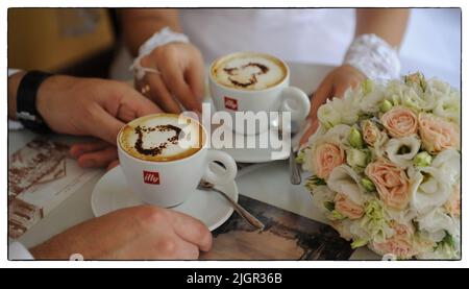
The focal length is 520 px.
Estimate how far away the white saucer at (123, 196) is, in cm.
57.9
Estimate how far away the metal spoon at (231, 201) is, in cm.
56.9
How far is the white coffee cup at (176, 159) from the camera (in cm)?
55.5
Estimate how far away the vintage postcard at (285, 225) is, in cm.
54.6
